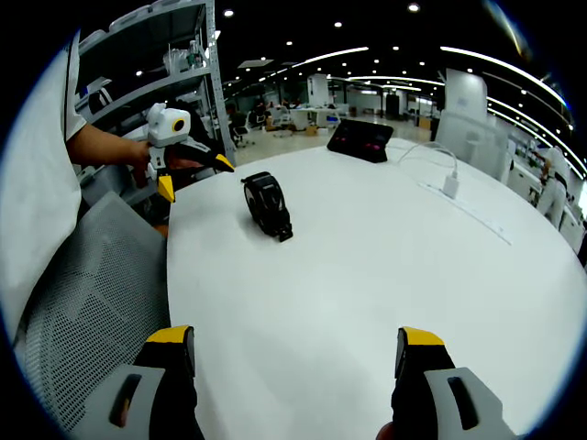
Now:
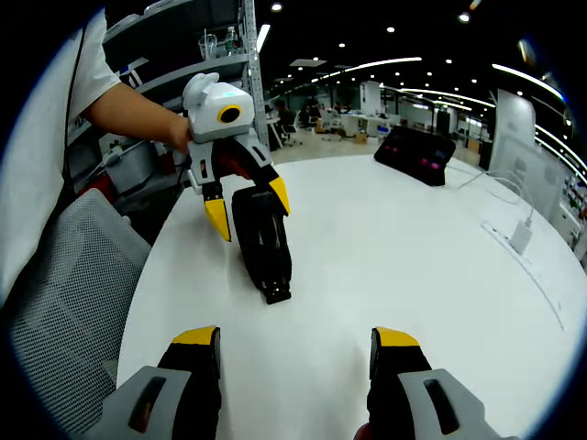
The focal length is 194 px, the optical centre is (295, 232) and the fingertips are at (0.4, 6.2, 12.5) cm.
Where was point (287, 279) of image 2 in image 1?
[289, 225]
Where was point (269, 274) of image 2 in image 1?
[278, 222]
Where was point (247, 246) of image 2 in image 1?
[258, 210]
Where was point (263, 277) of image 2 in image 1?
[274, 226]
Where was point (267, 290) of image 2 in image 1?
[278, 233]
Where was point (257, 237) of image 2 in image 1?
[263, 205]
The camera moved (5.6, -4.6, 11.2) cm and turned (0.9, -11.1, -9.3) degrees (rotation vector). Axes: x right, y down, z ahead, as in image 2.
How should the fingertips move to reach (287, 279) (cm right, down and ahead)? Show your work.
Same point in image 1: (289, 225)
Lens distortion: small
Corrected for the turn = (289, 225) rotated by (-0.9, 11.1, 9.3) degrees = (328, 230)
Disparity in y = 230 - 279 = -49 px
Pixels from centre = 230 - 232 = -2 px
Depth = (focal length * move down - pixels from centre * move ahead) / disparity = (194 * (-4.6) - (-2) * 11.2) / (-49) = (-892.4 - (-22.4)) / (-49) = -870 / (-49) = 17.8 cm
Right of the camera = (x - centre x) * depth / focal length = (287 - 295) * 17.8 / 194 = -0.7 cm
Down from the camera = (y - centre y) * depth / focal length = (279 - 232) * 17.8 / 194 = 4.3 cm
Offset = (right, down, depth) - fingertips = (-0.7, 4.3, 17.8) - (0.4, 6.2, 12.5) = (-1.1, -1.9, 5.3) cm
Between the fingers? no
